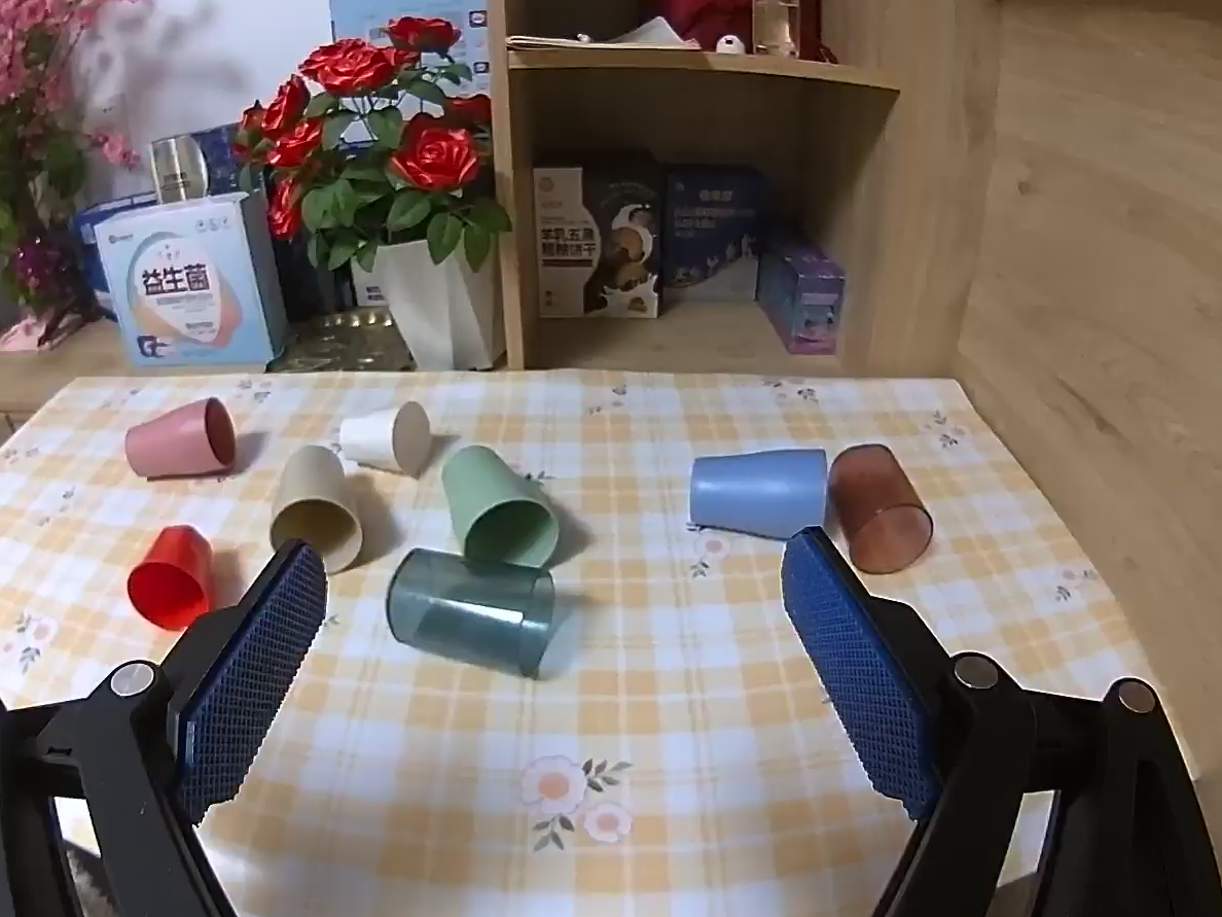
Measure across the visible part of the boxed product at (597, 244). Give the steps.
True size ≈ 22.1 cm
Edge pixels: (597, 160), (597, 315)
Apparent size = 315 - 160 = 155 px
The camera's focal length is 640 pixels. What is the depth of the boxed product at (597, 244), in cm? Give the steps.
Depth = focal length · true size / apparent size = 640 · 22.1 / 155 = 91.3 cm
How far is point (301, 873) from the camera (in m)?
0.247
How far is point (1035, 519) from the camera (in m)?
0.456
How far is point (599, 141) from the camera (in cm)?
92.1
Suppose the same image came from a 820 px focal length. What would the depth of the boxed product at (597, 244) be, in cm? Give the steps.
Depth = focal length · true size / apparent size = 820 · 22.1 / 155 = 116.9 cm
